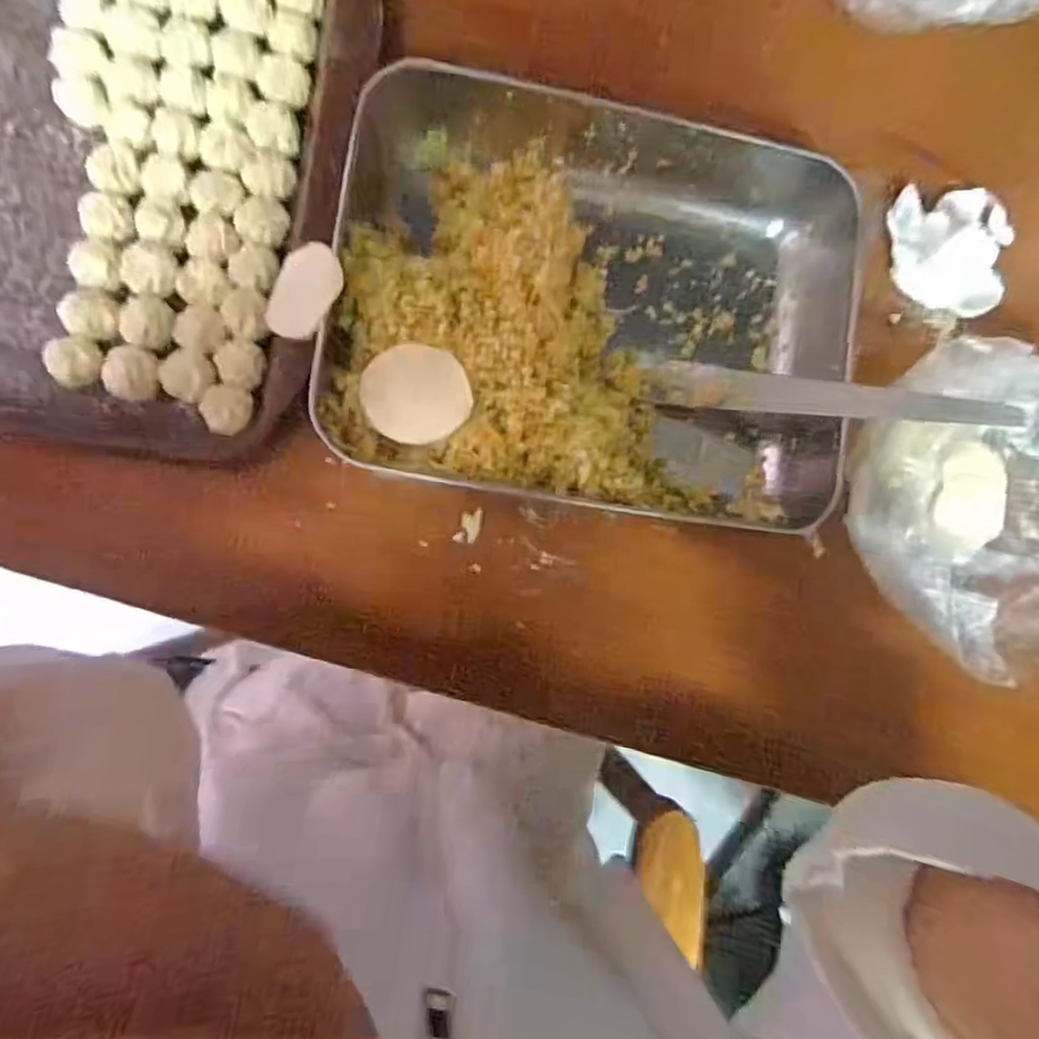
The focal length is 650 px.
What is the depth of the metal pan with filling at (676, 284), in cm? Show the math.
Edge pixels: (331, 245), (855, 329)
Actual size: about 26.3 cm
Size in the image = sqrt((855 - 331)^2 + (329 - 245)^2) = 531 px
Distance = focal length * actual size / size in the image = 650 * 26.3 / 531 = 32.2 cm
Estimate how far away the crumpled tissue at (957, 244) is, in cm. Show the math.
Edge pixels: (954, 189), (955, 319)
Actual size: about 7.4 cm
Size in the image = sqrt((955 - 954)^2 + (319 - 189)^2) = 130 px
Distance = focal length * actual size / size in the image = 650 * 7.4 / 130 = 37.0 cm
